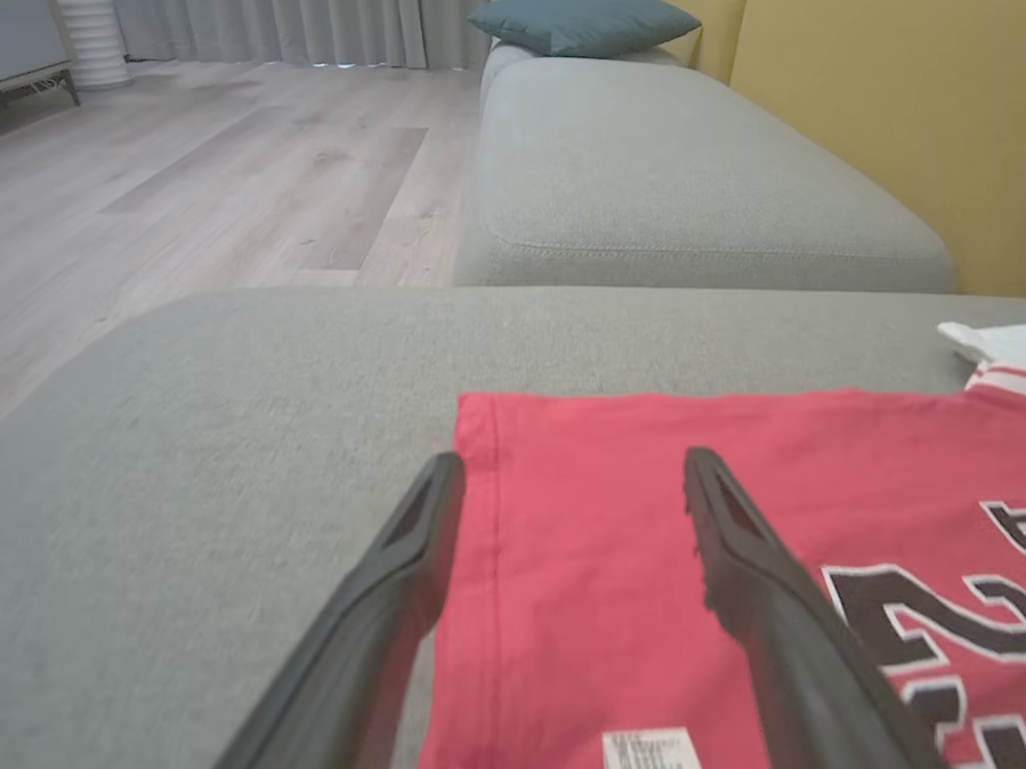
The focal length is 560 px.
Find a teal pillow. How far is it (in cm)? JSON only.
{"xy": [588, 22], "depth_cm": 139.1}
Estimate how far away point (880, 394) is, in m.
0.28
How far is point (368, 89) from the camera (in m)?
2.64
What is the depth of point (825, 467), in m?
0.25
